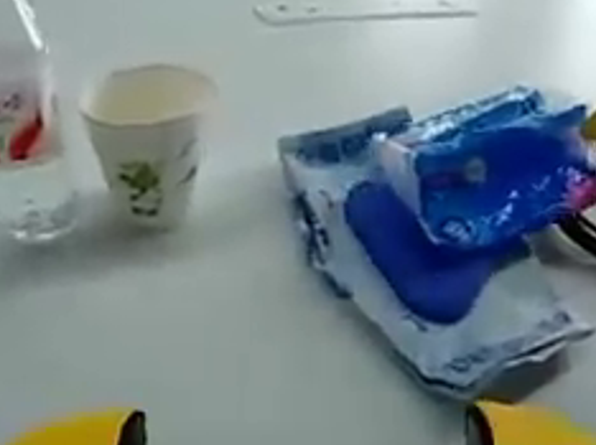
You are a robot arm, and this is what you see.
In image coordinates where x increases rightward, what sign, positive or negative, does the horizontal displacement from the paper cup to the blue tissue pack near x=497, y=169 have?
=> positive
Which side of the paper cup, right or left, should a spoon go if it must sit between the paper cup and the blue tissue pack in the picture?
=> right
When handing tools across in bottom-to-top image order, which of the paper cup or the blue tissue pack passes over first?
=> the blue tissue pack
